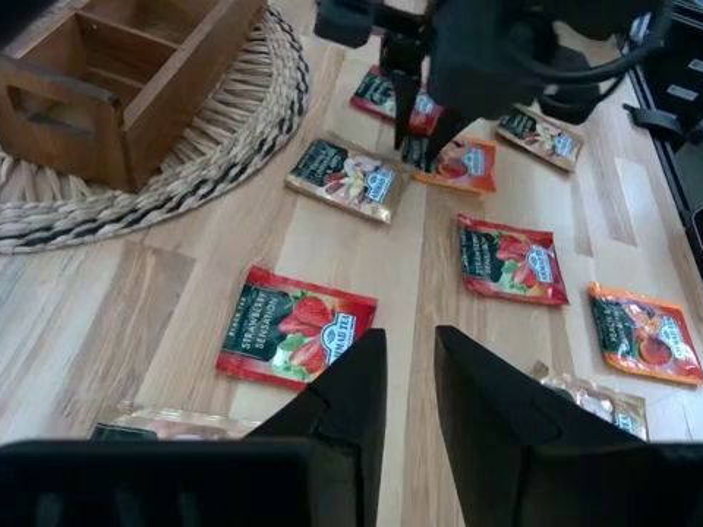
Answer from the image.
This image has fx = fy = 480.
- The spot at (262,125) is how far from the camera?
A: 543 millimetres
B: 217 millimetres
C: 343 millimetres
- C: 343 millimetres
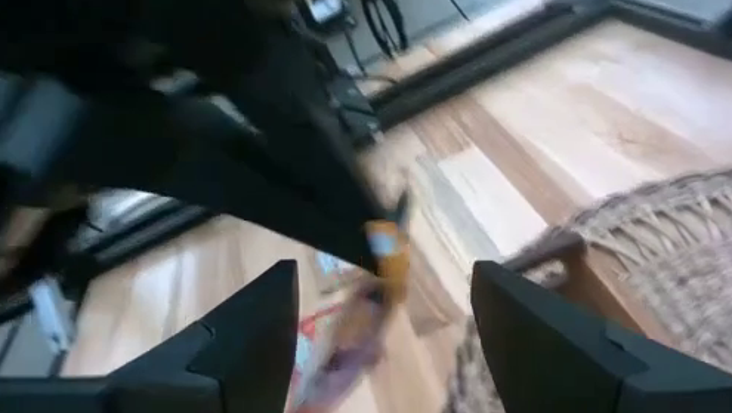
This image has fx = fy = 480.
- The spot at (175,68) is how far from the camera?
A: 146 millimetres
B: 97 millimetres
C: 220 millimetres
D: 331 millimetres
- B: 97 millimetres
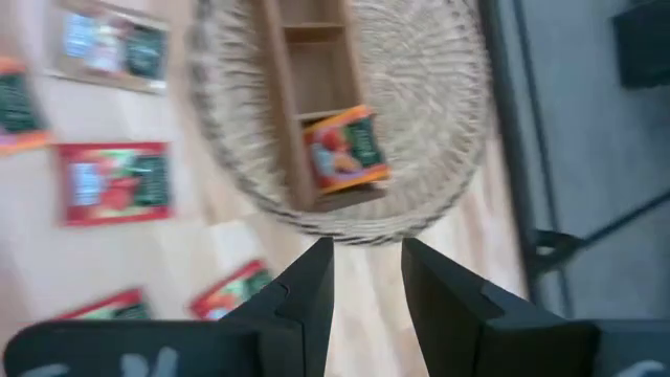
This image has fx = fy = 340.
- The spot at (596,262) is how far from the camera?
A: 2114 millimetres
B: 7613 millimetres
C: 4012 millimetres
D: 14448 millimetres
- A: 2114 millimetres
